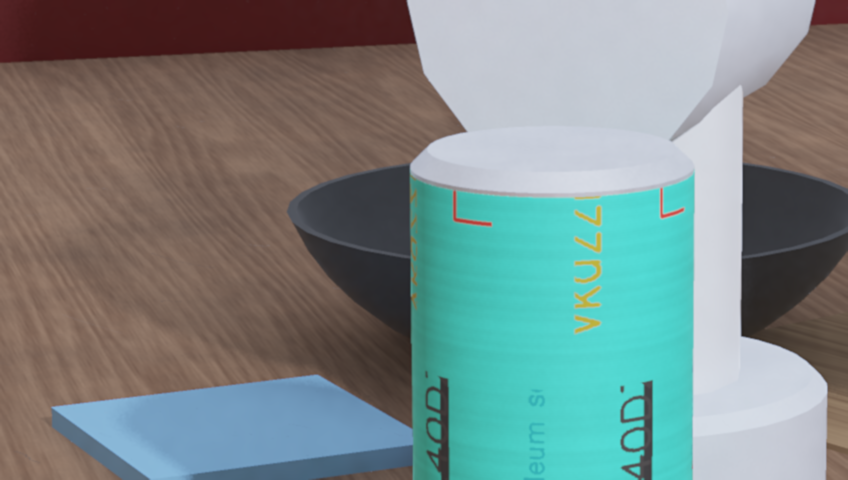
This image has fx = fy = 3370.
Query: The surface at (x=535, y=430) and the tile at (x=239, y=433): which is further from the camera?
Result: The tile at (x=239, y=433).
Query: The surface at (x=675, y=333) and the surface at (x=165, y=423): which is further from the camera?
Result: The surface at (x=165, y=423).
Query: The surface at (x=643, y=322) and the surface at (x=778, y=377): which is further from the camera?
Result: The surface at (x=778, y=377).
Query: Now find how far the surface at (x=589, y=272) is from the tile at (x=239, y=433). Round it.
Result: 24 centimeters.
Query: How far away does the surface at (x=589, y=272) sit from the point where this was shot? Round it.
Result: 76 centimeters.
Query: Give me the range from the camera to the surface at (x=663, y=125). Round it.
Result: 86 centimeters.
